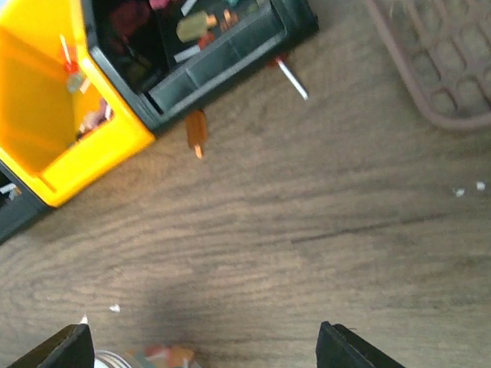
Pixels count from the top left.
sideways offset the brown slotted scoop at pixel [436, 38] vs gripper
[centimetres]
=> right 11.5
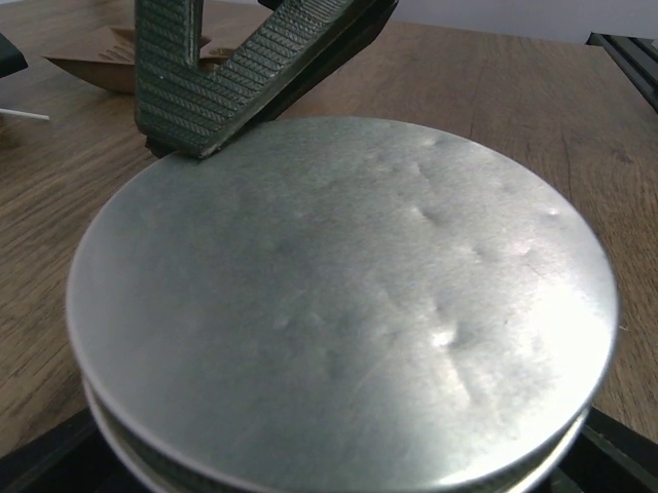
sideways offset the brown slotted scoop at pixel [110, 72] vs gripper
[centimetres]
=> left 15.1
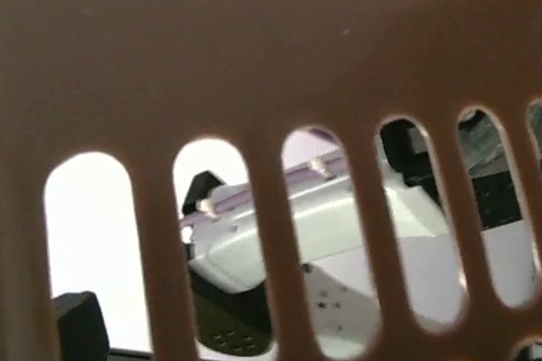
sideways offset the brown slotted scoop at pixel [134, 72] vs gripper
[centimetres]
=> left 2.5
